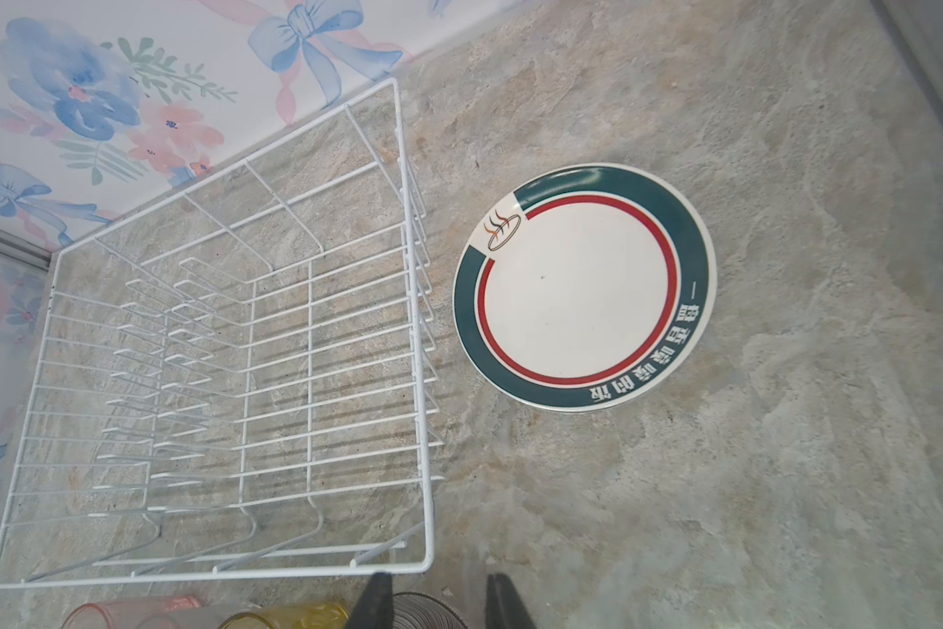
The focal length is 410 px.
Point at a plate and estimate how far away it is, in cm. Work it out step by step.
Location: (584, 288)
Edges: (520, 186), (649, 388)
Size in the image = √((649 - 520)² + (388 - 186)²) = 240 px
True size ≈ 18.0 cm
Distance = focal length · true size / size in the image = 410 · 18.0 / 240 = 30.8 cm
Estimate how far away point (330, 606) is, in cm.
34.2
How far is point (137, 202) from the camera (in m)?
0.684
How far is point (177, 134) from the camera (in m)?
0.578
